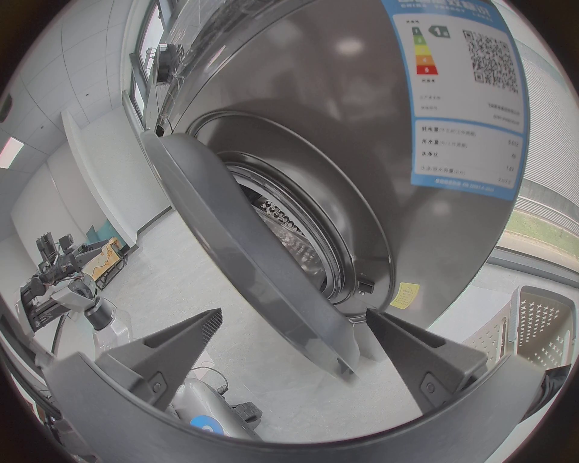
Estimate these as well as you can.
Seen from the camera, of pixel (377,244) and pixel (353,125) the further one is pixel (377,244).
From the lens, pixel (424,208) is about 0.076m away.
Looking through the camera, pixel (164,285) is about 1.038m away.
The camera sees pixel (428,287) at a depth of 0.106m.
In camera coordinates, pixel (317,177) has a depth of 0.114m.
